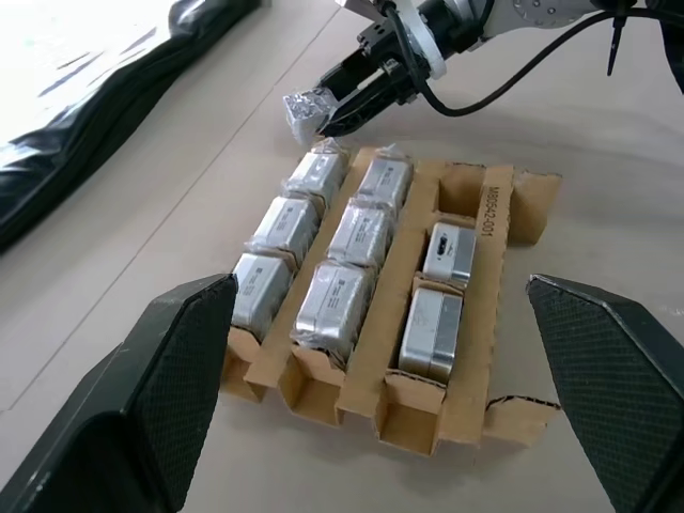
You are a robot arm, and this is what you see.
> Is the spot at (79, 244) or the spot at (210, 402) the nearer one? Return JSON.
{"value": "spot at (210, 402)"}
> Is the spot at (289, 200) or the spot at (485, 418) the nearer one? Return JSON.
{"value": "spot at (485, 418)"}
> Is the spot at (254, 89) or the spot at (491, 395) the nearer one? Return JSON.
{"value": "spot at (491, 395)"}
